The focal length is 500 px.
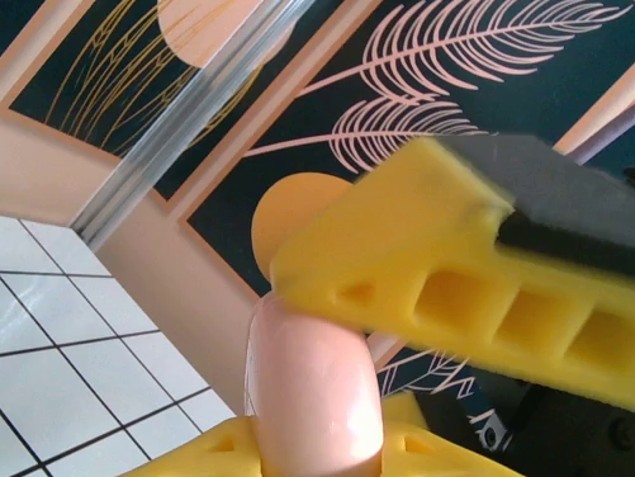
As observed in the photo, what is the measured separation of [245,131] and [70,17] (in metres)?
0.279

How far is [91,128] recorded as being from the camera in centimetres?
64.0

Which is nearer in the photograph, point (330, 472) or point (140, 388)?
point (330, 472)

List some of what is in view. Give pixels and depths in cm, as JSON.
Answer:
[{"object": "pink charging case", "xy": [312, 402], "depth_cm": 7.2}]

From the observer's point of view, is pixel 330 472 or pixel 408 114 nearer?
pixel 330 472

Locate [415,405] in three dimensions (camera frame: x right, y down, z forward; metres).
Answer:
(0.029, 0.050, 0.149)

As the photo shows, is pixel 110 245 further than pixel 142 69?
Yes

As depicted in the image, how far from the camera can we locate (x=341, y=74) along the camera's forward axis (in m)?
0.717

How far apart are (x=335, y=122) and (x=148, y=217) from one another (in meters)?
0.310

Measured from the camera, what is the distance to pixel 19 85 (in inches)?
20.42

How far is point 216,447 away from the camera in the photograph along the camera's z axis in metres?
0.078

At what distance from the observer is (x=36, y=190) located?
0.641m

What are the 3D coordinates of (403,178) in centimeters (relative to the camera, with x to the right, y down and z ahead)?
(1.5, -1.0, 8.5)

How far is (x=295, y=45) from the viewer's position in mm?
734

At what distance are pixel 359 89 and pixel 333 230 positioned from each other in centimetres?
66.1

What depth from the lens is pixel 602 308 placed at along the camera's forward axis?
7.2 cm

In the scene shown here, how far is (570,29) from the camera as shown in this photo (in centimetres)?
65.6

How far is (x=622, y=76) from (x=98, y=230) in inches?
29.35
